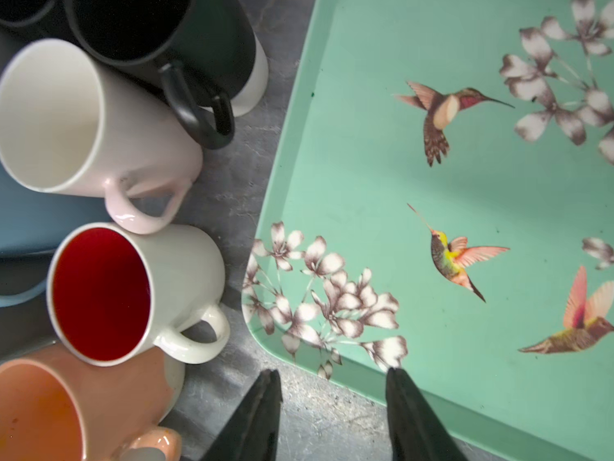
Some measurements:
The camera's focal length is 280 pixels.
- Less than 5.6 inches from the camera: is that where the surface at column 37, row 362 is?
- no
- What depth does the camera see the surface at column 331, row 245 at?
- approximately 8.7 inches
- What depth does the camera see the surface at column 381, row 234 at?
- approximately 8.2 inches
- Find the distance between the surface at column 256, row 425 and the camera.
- approximately 2.7 inches
